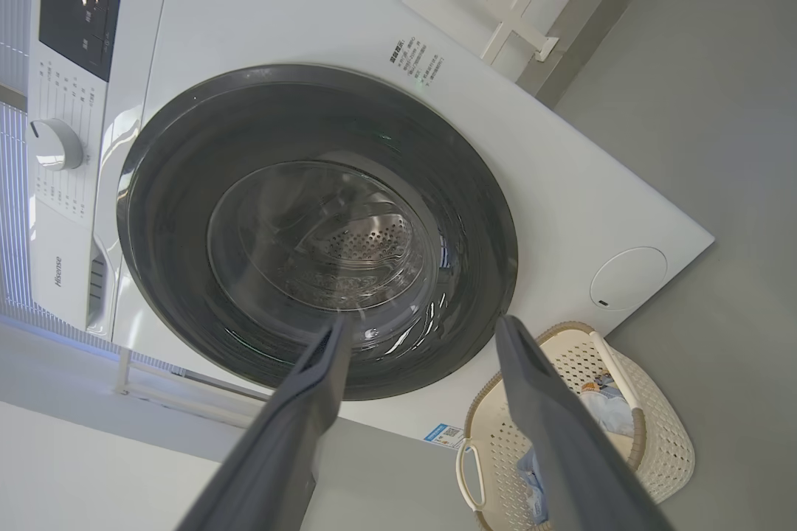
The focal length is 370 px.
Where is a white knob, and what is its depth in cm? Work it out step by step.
Position in the image: (56, 144)
Opposite edges: (51, 119), (57, 170)
Apparent size = sqrt((57 - 51)^2 + (170 - 119)^2) = 51 px
Physical size ≈ 5.6 cm
Distance from the camera = focal length * physical size / apparent size = 370 * 5.6 / 51 = 40.6 cm
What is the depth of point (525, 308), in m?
0.523
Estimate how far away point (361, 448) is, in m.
1.149
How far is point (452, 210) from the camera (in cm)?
39.8
